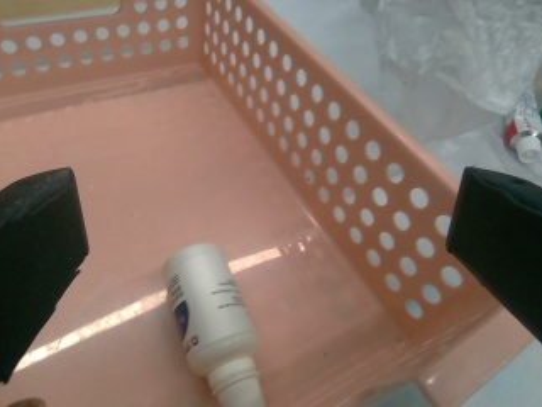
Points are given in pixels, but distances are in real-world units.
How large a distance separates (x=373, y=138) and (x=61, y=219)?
0.435ft

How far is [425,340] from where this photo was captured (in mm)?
168

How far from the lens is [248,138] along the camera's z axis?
259 millimetres

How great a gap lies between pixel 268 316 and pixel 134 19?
22.2 cm

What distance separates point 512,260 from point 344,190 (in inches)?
4.82

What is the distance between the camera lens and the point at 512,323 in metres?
0.108

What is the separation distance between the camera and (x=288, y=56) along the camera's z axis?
0.201 m

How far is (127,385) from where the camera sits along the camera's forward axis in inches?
6.05

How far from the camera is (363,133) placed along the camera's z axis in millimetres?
170

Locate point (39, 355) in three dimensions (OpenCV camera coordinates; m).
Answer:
(-0.102, 0.067, 0.155)

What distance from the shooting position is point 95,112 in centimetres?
25.4

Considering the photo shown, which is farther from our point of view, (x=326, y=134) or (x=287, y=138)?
(x=287, y=138)

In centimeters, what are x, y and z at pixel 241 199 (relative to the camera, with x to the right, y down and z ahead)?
(-1.9, -0.3, 22.5)

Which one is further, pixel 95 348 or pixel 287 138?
pixel 287 138

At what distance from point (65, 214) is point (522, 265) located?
90mm

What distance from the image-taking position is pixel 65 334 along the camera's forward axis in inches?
6.37

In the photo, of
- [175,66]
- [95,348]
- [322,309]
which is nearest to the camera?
[95,348]

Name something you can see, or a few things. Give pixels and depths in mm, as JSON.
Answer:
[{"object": "basket", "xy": [363, 170], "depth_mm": 177}, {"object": "small white bottle", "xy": [212, 319], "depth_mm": 147}, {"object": "tube", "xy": [524, 134], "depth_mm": 287}]
